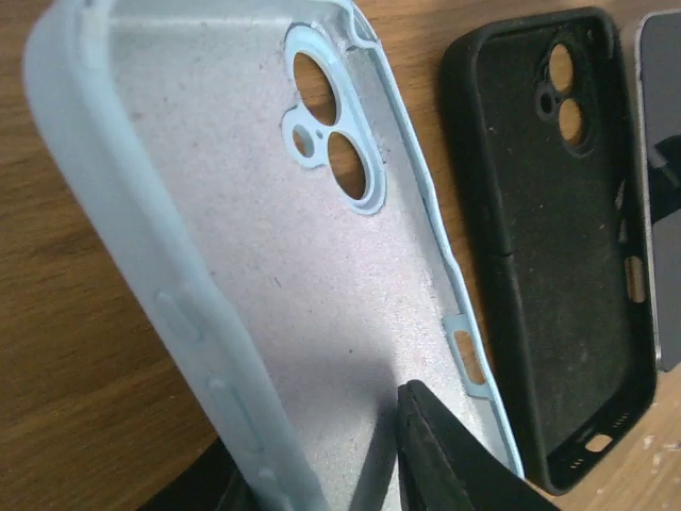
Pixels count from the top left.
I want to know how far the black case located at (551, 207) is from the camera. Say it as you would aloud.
five inches
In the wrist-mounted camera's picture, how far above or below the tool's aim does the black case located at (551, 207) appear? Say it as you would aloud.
up one inch
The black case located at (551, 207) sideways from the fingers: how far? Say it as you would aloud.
right three inches
